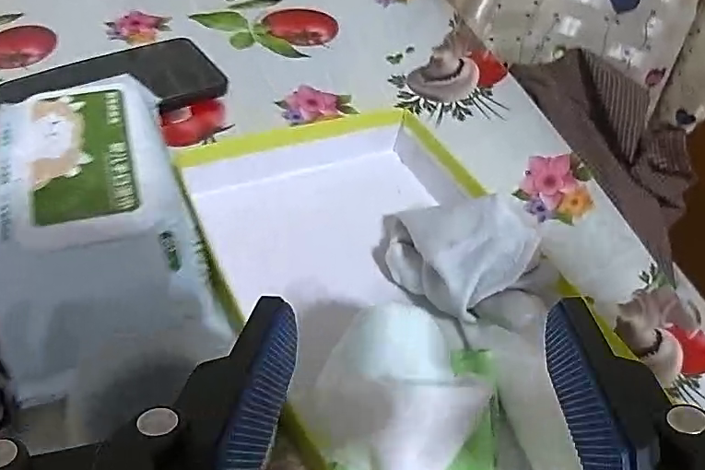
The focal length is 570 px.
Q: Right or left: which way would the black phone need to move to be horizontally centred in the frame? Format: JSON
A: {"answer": "right"}
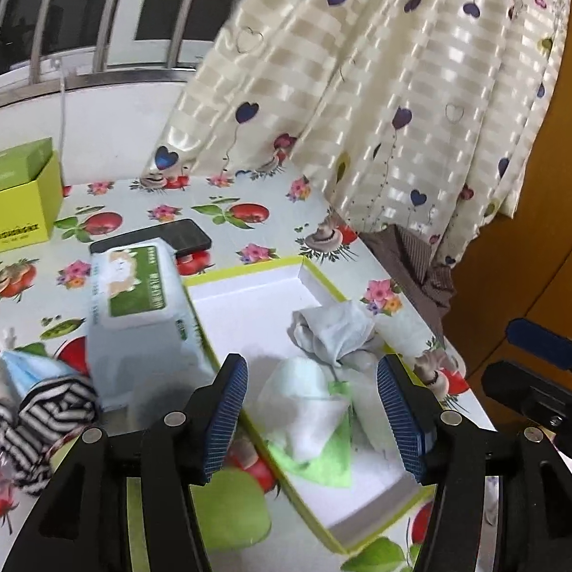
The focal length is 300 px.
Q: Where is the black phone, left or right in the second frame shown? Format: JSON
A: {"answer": "left"}
